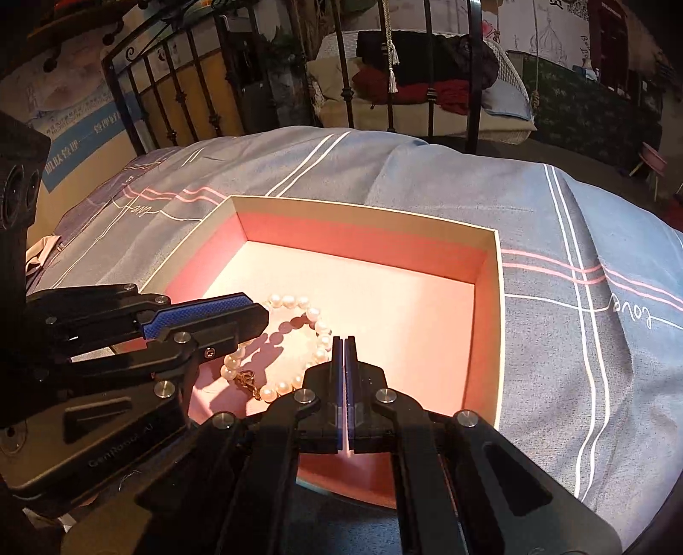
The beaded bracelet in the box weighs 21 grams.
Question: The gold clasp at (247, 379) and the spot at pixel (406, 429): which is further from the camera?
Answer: the gold clasp at (247, 379)

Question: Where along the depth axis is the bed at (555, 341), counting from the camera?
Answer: 123 millimetres

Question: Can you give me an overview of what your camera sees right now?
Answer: Black gripper jaws reach over an open box with a pink interior, and a beaded bracelet lies inside it. The box rests on a blue-grey cloth with white and pink lines. Behind it are black metal bars and a seat piled with cushions and dark and red fabric.

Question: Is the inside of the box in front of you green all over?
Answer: No, the inside of the box is pink, not green.

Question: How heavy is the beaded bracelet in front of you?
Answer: 21 grams

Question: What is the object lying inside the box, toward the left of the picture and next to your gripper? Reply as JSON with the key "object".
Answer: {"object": "beaded bracelet"}

